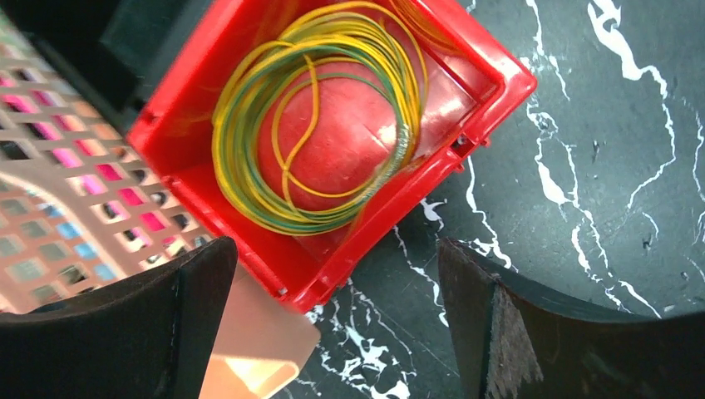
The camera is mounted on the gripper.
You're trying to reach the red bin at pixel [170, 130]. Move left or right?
Left

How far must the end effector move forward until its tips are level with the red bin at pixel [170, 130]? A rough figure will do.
6 centimeters

